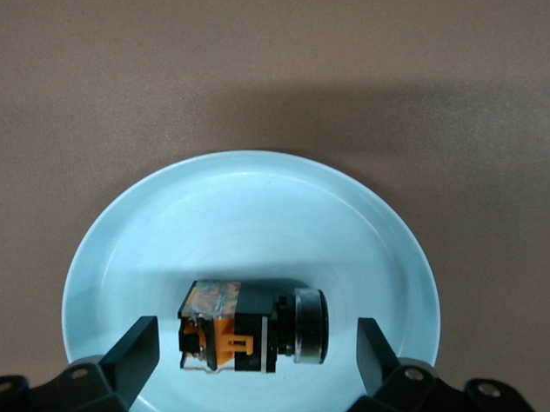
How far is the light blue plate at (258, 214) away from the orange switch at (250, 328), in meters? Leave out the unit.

0.053

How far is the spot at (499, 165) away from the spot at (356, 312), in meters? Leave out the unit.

0.103

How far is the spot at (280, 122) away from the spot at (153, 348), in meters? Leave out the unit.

0.118

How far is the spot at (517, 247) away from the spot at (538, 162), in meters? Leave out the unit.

0.044

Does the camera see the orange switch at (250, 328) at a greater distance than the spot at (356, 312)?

no

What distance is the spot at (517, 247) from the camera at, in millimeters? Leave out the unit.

173

